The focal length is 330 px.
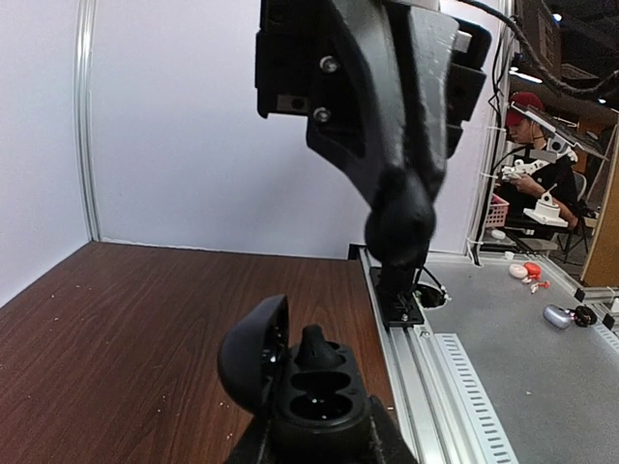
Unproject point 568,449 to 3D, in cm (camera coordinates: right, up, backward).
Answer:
(29.9, -24.8, -25.3)

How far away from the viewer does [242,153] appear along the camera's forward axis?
0.702 meters

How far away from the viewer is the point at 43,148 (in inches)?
21.21

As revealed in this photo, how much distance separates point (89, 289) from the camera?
521 millimetres

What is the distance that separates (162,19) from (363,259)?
744 millimetres

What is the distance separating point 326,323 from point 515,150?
1.988 ft

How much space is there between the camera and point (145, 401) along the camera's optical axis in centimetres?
32.0

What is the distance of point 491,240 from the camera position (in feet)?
2.984

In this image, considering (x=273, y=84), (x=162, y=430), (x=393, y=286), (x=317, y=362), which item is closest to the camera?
(x=317, y=362)

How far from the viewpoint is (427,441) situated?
299 mm

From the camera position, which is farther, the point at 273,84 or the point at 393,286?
the point at 393,286

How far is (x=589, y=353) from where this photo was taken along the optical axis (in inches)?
16.16

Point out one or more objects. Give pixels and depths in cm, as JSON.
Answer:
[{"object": "charging case", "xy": [314, 396], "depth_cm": 7.2}]

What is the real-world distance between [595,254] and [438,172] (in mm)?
3189

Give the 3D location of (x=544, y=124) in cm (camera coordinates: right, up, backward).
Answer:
(47.4, 24.7, -53.9)

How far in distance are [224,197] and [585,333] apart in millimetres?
832

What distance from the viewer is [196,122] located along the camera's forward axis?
2.212ft

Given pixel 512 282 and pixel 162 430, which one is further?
pixel 512 282
